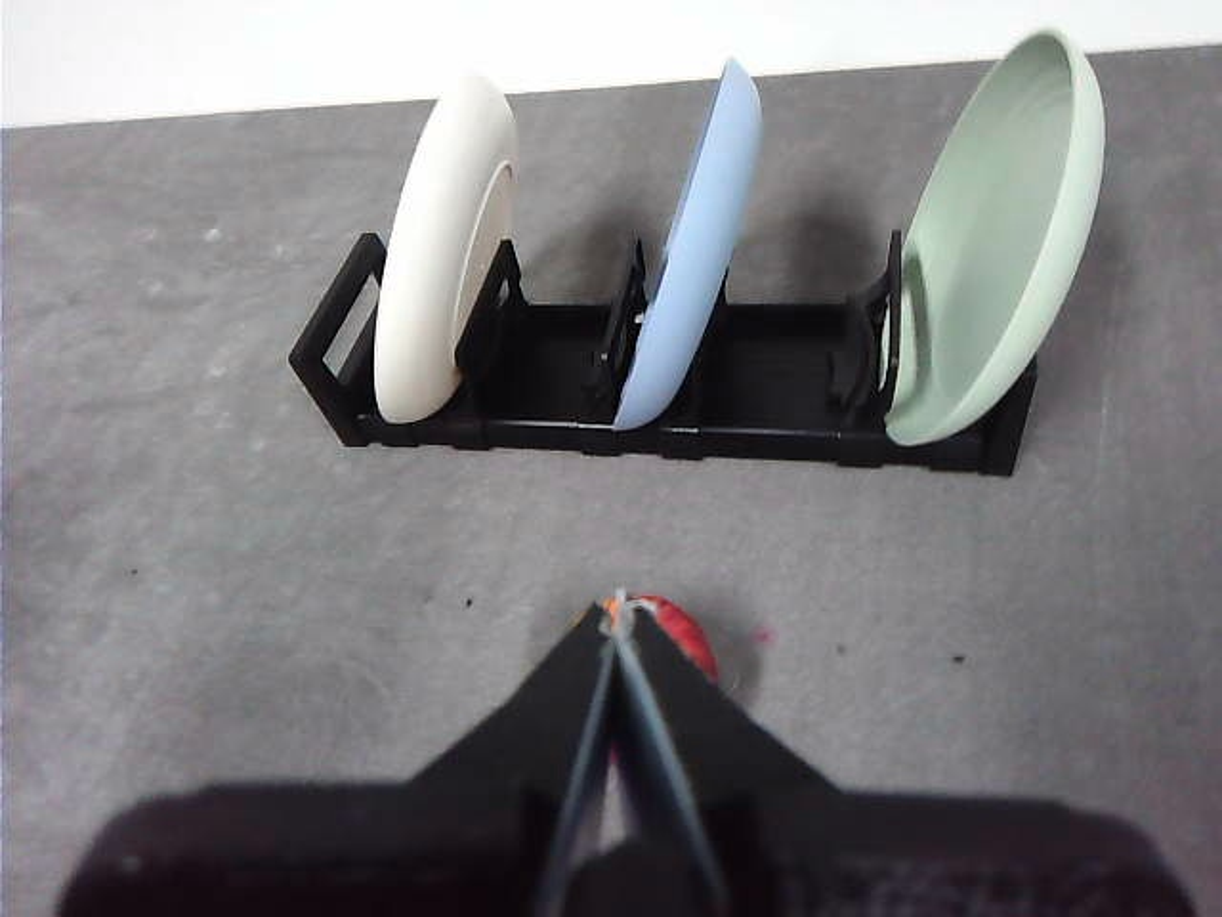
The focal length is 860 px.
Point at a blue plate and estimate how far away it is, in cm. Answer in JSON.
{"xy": [688, 241], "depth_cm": 37.1}
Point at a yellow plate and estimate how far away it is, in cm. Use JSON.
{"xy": [445, 245], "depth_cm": 41.0}
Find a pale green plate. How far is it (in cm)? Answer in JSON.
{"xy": [997, 241], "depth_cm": 43.3}
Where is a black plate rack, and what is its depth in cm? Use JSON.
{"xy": [552, 383], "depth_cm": 55.5}
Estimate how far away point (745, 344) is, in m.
0.549
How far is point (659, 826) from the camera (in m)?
0.092
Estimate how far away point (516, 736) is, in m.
0.088
